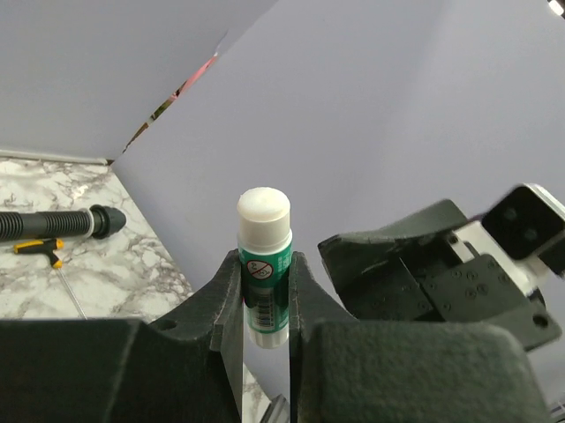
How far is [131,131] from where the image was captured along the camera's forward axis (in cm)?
88.4

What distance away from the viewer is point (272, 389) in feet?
2.64

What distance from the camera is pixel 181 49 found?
0.76m

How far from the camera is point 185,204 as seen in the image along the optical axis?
2.901 feet

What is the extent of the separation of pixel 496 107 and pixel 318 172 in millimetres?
371

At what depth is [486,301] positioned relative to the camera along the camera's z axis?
211 millimetres

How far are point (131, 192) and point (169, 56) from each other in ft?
1.17

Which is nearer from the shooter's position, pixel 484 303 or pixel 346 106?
pixel 484 303

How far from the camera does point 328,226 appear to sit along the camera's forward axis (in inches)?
30.74

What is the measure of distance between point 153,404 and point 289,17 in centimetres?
87.1

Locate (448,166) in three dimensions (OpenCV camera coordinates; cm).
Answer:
(32.9, -10.1, 69.8)

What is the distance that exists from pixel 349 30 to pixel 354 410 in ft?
2.71

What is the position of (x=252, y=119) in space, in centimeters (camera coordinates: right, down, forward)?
(-7.9, -22.7, 81.5)

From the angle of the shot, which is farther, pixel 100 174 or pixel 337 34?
pixel 100 174

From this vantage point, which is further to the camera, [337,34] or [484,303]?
[337,34]

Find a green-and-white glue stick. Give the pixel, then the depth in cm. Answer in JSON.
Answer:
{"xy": [263, 265], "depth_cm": 12.1}

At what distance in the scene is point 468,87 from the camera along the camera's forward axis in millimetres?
674

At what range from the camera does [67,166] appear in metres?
0.76
